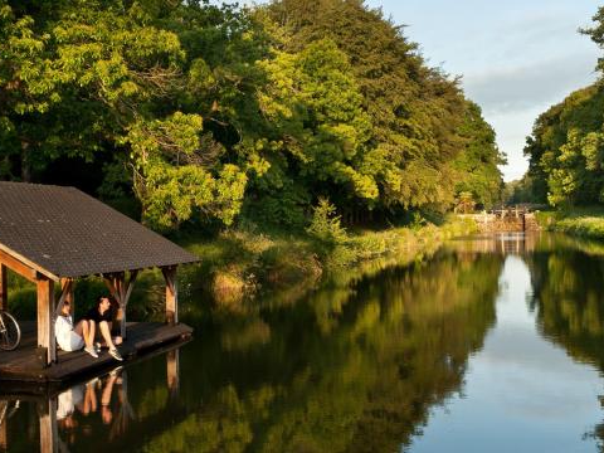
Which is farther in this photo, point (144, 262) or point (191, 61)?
point (191, 61)

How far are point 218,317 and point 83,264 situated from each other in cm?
991

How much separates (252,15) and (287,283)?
13248 mm

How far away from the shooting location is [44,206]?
17460mm

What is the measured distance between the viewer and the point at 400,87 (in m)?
58.2

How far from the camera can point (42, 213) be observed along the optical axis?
1694 cm

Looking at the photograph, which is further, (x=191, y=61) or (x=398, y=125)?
(x=398, y=125)

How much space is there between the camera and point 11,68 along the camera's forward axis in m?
21.5

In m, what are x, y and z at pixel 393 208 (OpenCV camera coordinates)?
(8.44, -1.69, 68.66)

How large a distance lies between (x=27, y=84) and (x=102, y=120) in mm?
3404

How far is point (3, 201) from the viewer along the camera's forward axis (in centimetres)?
1637

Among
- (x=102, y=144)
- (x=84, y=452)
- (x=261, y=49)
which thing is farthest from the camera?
(x=261, y=49)

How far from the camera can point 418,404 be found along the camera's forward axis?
1352 centimetres

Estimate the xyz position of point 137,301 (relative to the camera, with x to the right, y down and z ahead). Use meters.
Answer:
(-5.56, 2.54, 25.39)

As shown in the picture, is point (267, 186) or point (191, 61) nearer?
point (191, 61)

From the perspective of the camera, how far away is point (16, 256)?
13915 millimetres

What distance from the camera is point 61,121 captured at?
25212 millimetres

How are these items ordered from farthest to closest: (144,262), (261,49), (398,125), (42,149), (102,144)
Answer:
(398,125)
(261,49)
(102,144)
(42,149)
(144,262)

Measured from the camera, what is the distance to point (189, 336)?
67.8ft

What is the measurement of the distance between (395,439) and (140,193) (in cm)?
1948

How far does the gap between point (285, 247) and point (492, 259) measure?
19042mm

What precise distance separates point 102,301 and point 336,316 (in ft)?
32.6

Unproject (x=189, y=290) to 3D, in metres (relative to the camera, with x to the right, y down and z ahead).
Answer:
(-4.42, 2.50, 29.41)
